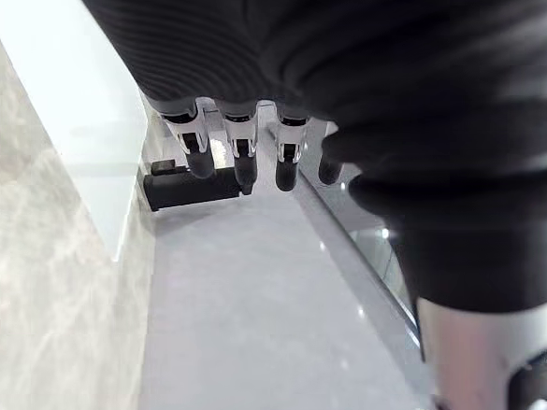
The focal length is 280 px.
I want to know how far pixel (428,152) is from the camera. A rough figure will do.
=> About 2 in.
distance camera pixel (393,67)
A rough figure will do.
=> It's 2 in away.
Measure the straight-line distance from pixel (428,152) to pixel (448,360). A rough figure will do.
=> Around 2 in.
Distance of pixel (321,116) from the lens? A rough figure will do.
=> Close to 3 in.
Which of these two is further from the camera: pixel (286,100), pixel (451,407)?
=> The more distant is pixel (286,100).
